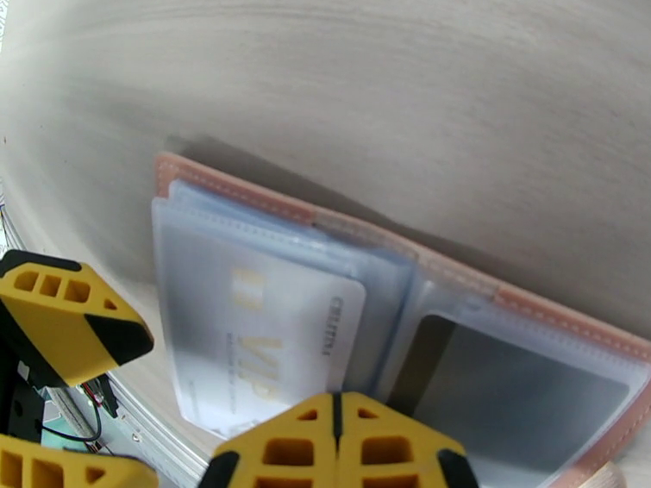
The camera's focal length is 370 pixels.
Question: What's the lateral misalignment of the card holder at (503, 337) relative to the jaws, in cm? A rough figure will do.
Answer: I'd say 3 cm to the right.

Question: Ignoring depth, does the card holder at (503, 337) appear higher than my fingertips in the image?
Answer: Yes.

